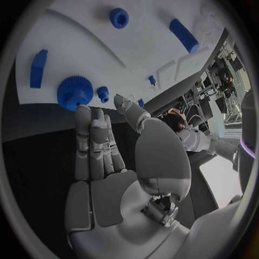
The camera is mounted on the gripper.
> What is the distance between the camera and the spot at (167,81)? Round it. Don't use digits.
twenty centimetres
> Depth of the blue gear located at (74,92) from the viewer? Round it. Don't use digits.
eight centimetres
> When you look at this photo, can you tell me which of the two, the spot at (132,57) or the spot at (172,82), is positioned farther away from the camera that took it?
the spot at (172,82)
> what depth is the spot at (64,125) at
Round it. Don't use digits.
eighteen centimetres
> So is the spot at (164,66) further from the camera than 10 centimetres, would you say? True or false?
true
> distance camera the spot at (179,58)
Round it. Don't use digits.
eleven centimetres
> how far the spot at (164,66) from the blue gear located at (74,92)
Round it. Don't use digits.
eighteen centimetres
